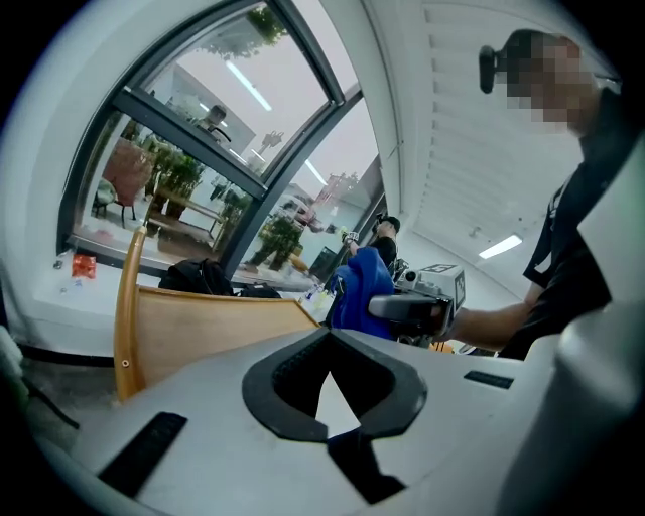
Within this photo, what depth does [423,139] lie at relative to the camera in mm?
1374

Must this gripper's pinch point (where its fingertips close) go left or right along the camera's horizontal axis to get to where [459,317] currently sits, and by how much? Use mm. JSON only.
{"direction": "right", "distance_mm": 206}

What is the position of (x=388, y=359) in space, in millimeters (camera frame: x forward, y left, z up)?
(62, -31, -50)

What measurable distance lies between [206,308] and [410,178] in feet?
8.767

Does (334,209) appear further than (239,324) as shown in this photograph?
Yes

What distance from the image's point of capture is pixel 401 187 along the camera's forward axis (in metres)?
2.301

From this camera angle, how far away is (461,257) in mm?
2845

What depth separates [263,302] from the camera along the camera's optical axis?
55.9cm

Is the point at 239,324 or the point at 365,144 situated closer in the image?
the point at 239,324

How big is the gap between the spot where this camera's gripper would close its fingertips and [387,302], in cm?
7.0

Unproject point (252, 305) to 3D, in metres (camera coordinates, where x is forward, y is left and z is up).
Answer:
(0.502, 0.258, -0.181)

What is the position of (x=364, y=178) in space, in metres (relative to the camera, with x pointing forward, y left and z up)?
(1.746, -0.492, 0.954)

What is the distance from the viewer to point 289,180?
32.85 inches

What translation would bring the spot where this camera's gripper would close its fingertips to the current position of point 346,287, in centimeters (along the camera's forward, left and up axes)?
(4.5, -1.4, 2.0)

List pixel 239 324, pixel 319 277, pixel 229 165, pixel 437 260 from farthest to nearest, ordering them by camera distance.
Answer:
pixel 437 260
pixel 319 277
pixel 229 165
pixel 239 324

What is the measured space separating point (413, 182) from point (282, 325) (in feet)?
8.431

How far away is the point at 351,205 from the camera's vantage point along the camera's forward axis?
1.885 meters

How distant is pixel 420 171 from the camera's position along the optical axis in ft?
6.205

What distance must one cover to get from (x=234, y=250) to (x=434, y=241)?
3.912 meters

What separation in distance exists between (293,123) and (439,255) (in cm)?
379.9

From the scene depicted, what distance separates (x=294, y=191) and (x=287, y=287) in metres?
0.911

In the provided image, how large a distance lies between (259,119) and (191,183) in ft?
1.551

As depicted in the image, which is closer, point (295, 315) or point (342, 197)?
point (295, 315)

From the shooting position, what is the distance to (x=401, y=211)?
9.922 feet

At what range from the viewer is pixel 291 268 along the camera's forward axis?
1612 mm

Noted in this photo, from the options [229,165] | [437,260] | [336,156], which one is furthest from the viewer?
[437,260]

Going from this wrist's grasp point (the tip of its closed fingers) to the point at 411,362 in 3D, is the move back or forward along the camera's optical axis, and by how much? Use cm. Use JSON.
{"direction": "back", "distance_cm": 5.3}
